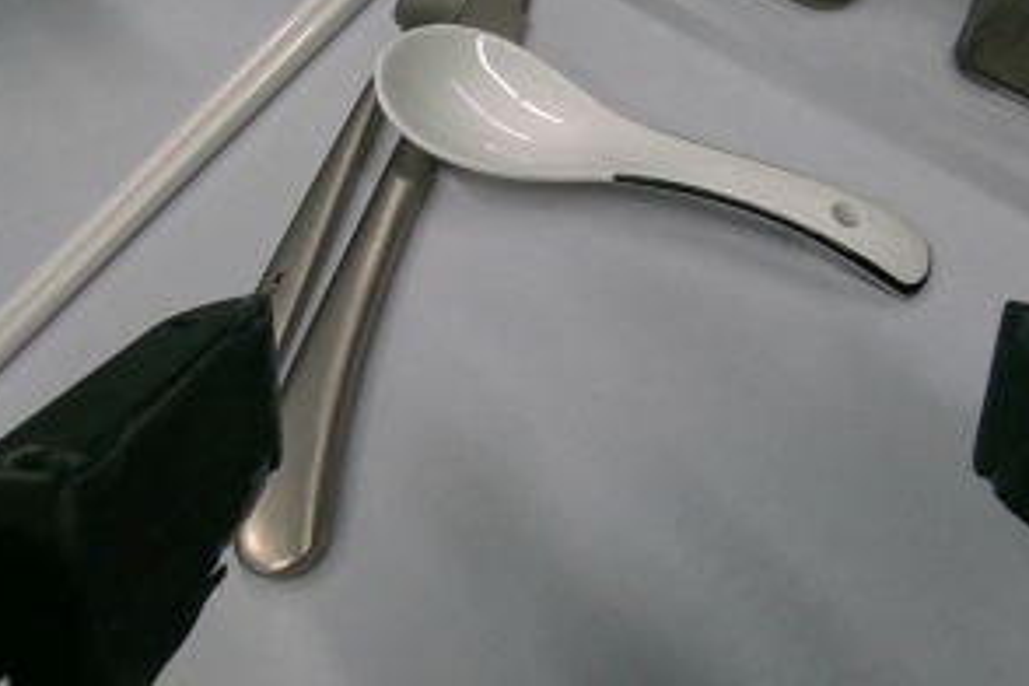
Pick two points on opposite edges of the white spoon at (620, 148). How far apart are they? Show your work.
Actual size ≈ 13.4 cm
Endpoints: (380, 69), (925, 250)
Size in pixels = sqrt((925 - 380)^2 + (250 - 69)^2) = 574 px
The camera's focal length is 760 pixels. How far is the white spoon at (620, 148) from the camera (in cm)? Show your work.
Depth = focal length * actual size / size in pixels = 760 * 13.4 / 574 = 17.7 cm
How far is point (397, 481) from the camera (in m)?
0.148
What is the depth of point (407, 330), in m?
0.168
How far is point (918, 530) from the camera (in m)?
0.130
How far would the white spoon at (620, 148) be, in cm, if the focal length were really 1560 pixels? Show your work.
Depth = focal length * actual size / size in pixels = 1560 * 13.4 / 574 = 36.4 cm
